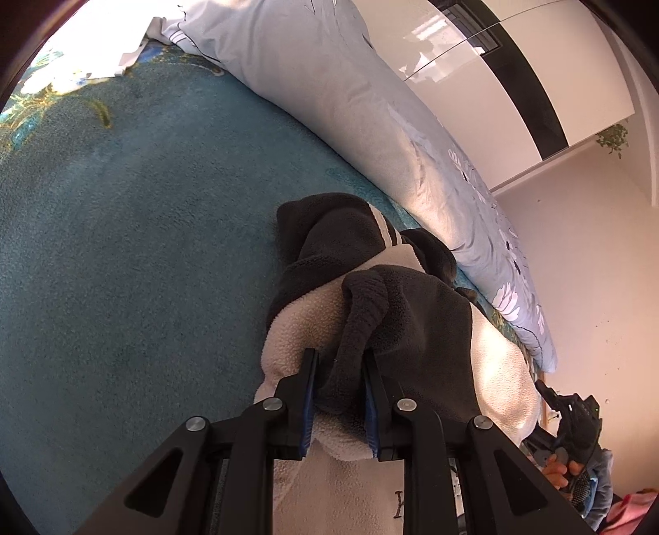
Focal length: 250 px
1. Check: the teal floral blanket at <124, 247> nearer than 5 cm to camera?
No
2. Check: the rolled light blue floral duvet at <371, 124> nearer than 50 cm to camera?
Yes
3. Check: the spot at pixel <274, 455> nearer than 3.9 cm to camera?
No
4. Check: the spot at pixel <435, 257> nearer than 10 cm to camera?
No
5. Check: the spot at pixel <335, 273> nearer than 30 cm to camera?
Yes
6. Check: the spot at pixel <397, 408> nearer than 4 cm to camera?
No
